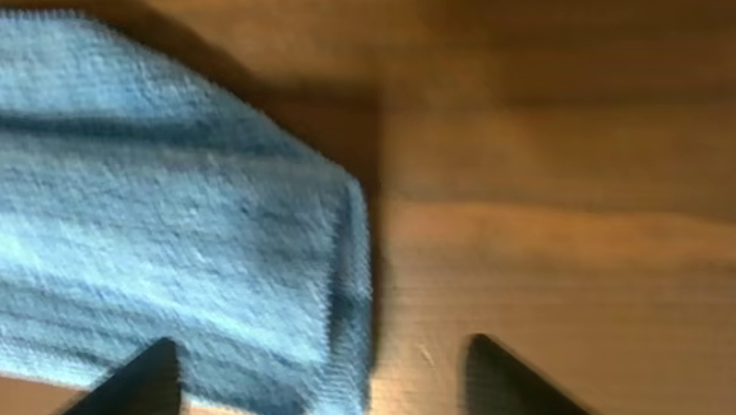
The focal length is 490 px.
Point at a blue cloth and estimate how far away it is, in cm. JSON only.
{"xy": [85, 212], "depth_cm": 13.8}
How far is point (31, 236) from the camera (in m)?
0.14
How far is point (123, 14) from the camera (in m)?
0.15
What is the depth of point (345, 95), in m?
0.14
